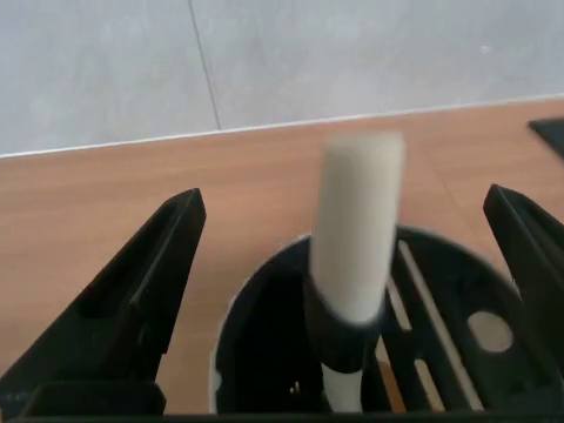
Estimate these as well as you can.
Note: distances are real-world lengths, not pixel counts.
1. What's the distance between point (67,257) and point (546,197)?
approximately 24.5 inches
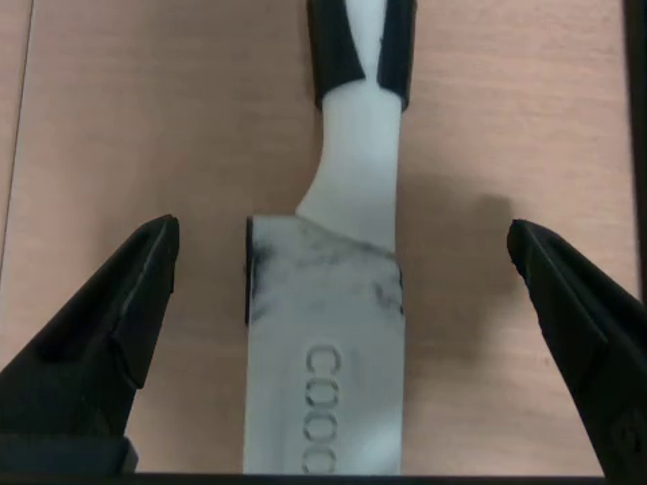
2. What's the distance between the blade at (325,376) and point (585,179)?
approximately 4.3 inches
